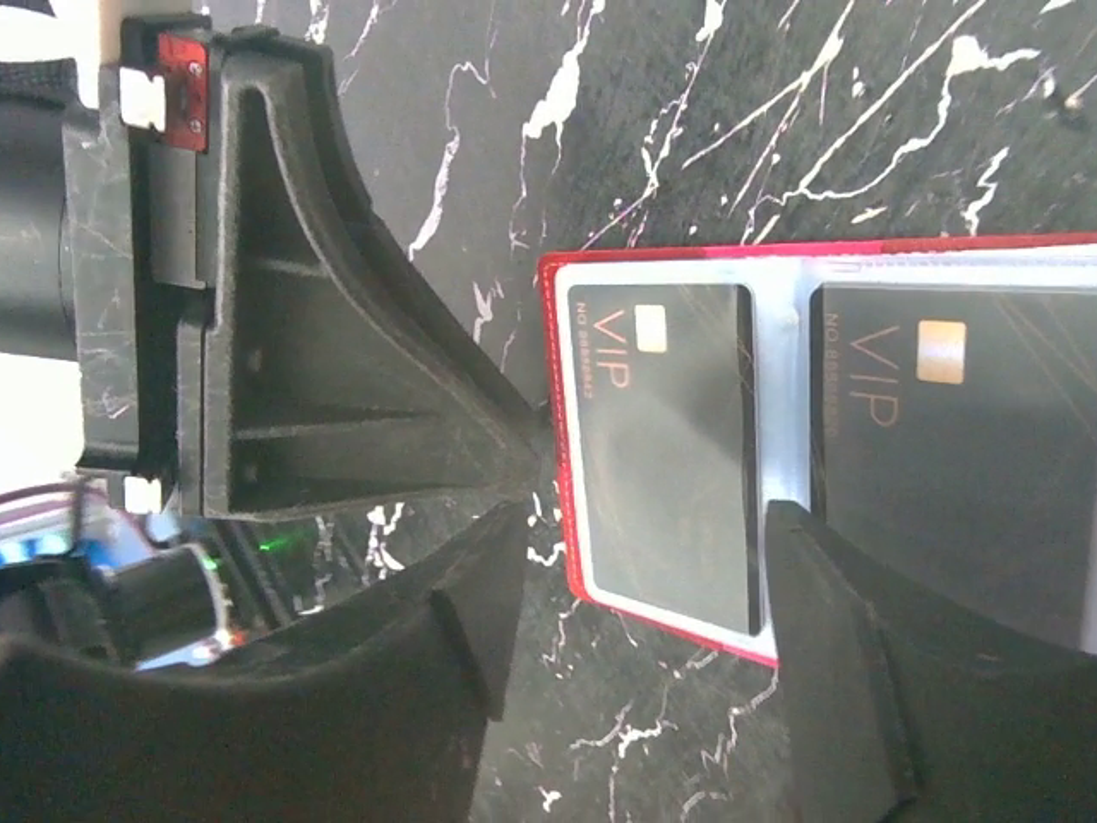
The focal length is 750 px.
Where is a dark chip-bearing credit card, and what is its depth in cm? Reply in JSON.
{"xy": [660, 335], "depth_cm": 17.5}
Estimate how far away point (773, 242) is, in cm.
16.3
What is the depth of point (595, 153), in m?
0.192
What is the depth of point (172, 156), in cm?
13.9
